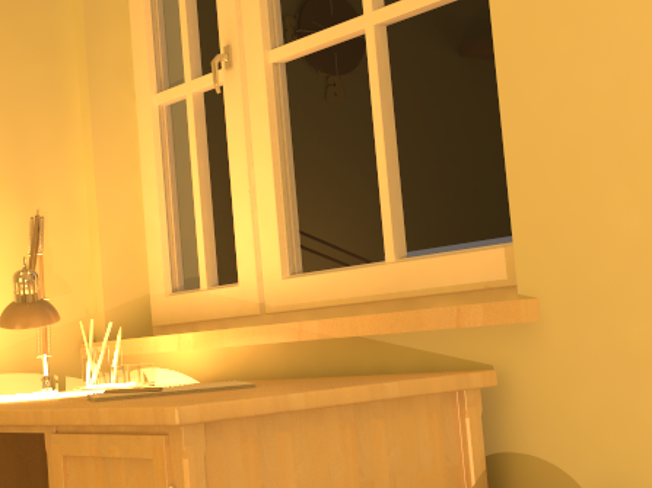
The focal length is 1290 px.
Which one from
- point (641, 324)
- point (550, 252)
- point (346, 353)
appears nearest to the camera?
point (641, 324)

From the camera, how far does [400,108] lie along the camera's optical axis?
277 cm

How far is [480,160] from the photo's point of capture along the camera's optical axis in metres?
2.59

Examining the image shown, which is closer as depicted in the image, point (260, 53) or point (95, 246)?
point (260, 53)

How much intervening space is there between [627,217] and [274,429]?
0.67 m

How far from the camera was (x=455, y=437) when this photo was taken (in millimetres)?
2289

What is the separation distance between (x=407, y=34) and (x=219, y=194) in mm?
781

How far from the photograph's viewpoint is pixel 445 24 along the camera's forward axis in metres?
2.66

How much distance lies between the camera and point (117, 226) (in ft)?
11.5

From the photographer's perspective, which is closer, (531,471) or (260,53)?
(531,471)

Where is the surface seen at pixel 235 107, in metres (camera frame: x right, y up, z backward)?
(-0.22, 0.34, -3.19)

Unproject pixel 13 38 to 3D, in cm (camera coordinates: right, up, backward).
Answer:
(-84, 55, -344)

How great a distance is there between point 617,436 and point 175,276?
1.61 metres

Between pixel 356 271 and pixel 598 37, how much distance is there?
89 cm

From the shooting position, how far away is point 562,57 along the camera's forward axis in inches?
87.4

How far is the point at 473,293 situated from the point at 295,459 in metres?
0.68

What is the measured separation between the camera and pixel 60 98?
3.51 m

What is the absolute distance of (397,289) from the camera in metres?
2.74

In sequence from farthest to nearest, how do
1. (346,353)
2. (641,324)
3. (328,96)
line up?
(328,96), (346,353), (641,324)

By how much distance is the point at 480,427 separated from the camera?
2303 mm

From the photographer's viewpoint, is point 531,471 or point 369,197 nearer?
point 531,471

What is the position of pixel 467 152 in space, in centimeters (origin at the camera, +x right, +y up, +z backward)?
(29, 19, -261)

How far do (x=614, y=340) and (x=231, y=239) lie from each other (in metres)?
1.34
